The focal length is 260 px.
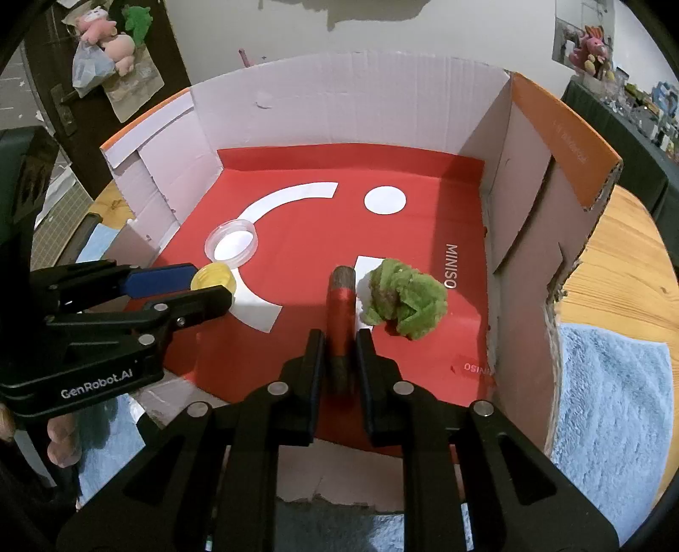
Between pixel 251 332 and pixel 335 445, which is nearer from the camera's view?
pixel 335 445

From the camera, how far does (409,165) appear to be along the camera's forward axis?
199 millimetres

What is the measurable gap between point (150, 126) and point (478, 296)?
0.28 meters

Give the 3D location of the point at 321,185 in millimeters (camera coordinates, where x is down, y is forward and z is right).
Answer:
(-74, 218, -13)

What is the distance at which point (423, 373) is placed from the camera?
117mm

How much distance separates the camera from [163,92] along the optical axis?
0.92m

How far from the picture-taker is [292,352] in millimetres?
136

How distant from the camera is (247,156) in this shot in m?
0.23

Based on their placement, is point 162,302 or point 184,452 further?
point 162,302

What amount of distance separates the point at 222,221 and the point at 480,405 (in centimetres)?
22.2

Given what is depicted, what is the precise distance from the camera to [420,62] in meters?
0.13

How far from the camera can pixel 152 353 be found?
0.254ft

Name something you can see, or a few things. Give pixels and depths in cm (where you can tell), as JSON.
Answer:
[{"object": "green fuzzy toy", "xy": [402, 303], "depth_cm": 11.9}, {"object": "yellow cup", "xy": [212, 277], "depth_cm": 15.9}, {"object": "red spool", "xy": [339, 318], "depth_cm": 12.4}, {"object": "wooden table", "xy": [627, 263]}]

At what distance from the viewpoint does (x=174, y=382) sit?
126 millimetres

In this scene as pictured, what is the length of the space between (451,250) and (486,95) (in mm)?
115

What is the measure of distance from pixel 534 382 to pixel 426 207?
0.473 ft

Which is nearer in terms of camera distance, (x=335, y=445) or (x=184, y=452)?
(x=184, y=452)

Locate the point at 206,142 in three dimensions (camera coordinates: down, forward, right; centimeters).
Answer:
(-13.6, 22.6, -13.7)
